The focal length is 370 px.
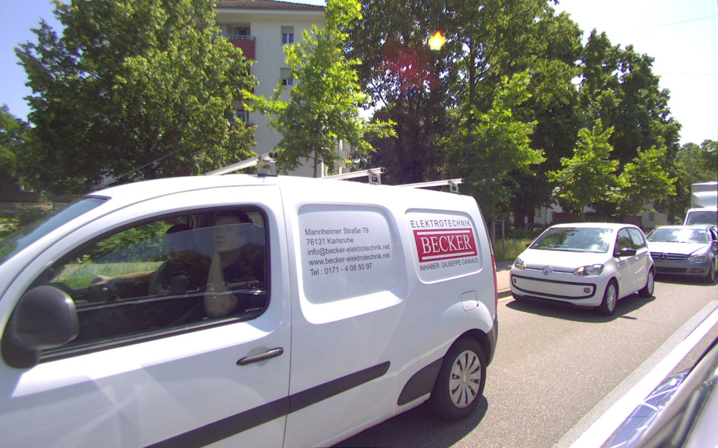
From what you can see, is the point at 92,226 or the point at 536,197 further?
the point at 536,197

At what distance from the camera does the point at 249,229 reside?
2.03 metres

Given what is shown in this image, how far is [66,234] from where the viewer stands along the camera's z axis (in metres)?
1.40

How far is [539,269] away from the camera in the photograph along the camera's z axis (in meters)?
6.41

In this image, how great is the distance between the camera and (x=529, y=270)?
21.5ft

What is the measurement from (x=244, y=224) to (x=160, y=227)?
50 centimetres

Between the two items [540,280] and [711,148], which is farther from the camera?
[711,148]

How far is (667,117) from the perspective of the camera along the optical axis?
35350mm

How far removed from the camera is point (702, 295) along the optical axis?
7.57 metres

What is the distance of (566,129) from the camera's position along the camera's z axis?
77.0 ft

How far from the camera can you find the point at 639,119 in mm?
31470

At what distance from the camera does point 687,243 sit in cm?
996

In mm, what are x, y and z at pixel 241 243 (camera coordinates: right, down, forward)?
(-615, 127, 2017)

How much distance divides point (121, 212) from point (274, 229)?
67 centimetres

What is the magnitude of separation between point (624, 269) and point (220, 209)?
6.91 meters

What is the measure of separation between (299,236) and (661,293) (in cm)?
903

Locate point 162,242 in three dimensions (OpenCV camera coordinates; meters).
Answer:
(-0.83, 0.09, 1.61)

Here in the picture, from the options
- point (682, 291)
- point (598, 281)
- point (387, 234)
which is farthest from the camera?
point (682, 291)

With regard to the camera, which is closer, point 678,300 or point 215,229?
point 215,229

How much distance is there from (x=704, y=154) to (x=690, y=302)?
2306 inches

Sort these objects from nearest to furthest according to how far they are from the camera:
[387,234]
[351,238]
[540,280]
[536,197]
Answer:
[351,238] < [387,234] < [540,280] < [536,197]

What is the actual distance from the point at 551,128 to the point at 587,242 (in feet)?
61.7

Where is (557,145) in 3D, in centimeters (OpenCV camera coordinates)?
(1324, -469, 2423)
